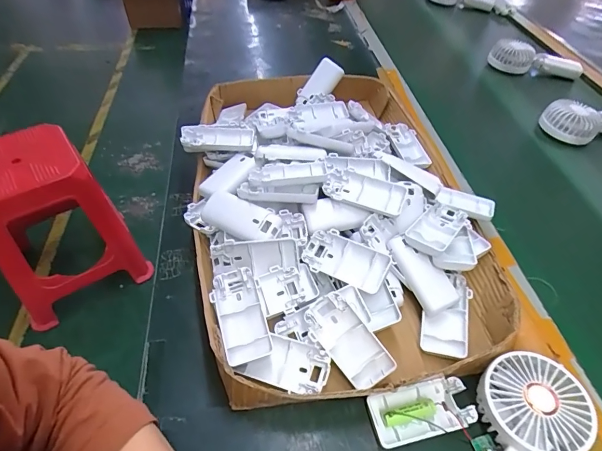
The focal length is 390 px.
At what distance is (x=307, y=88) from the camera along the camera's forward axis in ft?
2.219

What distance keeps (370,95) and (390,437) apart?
1.793ft

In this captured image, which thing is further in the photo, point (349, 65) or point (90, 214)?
point (90, 214)

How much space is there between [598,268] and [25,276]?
1.284m

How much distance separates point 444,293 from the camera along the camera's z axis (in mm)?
414

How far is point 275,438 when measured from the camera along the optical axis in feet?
1.141

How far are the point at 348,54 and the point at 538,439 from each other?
0.822 meters

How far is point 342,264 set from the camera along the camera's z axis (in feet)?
1.383

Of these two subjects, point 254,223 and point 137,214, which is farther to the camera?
point 137,214

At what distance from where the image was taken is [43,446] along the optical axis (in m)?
0.269

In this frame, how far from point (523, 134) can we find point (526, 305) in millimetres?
384

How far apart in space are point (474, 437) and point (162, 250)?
388mm

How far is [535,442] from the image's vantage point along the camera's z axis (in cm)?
31.1

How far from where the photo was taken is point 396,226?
45.2cm

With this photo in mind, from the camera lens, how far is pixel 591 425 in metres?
0.320

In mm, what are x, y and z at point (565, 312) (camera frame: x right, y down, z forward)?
(391, 129, 570)

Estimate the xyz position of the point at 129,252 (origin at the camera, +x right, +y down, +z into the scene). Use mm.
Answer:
(-537, 85, 1208)

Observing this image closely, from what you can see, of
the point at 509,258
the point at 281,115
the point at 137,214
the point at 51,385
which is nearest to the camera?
the point at 51,385

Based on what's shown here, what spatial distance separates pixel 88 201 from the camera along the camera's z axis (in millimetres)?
1003

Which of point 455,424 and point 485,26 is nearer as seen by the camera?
point 455,424

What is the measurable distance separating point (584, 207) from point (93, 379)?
0.672 metres

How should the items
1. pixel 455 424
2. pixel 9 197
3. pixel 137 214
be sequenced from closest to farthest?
pixel 455 424 → pixel 9 197 → pixel 137 214

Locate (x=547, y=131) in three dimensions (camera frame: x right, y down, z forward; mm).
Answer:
(422, -161, 661)
